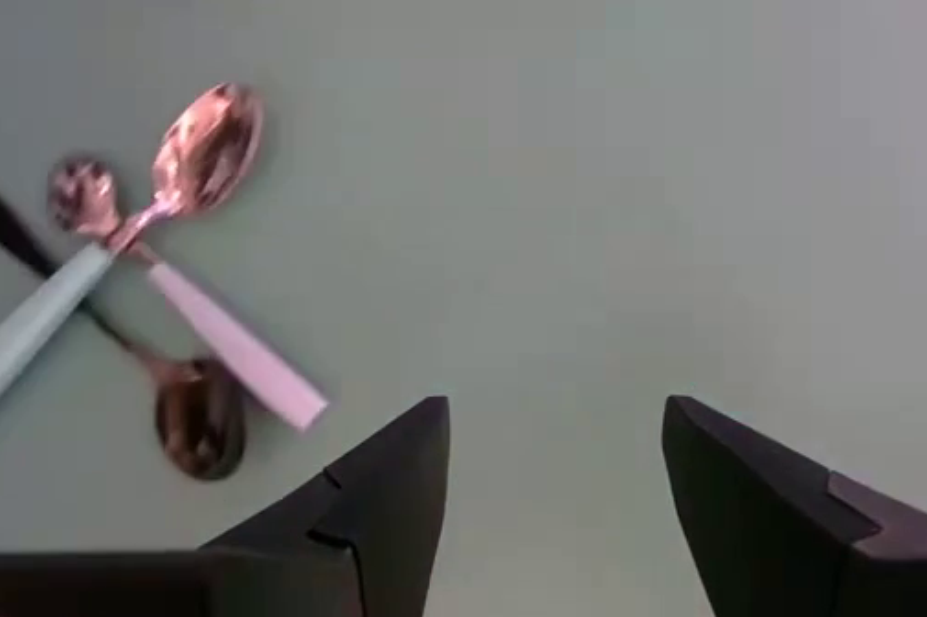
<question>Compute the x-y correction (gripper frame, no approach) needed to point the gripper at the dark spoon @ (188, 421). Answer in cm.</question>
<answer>12.8 left, then 4.9 down</answer>
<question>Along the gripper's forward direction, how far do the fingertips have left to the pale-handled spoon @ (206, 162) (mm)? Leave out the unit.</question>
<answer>135</answer>
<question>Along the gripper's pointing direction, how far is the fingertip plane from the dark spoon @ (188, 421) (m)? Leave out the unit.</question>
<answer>0.093</answer>
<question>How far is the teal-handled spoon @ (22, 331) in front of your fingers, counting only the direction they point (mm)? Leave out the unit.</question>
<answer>111</answer>
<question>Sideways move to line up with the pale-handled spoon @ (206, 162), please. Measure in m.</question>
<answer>0.126 left</answer>
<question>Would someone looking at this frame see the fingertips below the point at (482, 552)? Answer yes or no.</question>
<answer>no</answer>
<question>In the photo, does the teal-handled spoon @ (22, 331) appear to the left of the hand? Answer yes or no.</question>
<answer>yes</answer>
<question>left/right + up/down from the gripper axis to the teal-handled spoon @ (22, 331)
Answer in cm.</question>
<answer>19.4 left, then 2.2 down</answer>
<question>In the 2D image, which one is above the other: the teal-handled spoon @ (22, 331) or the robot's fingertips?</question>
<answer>the teal-handled spoon @ (22, 331)</answer>
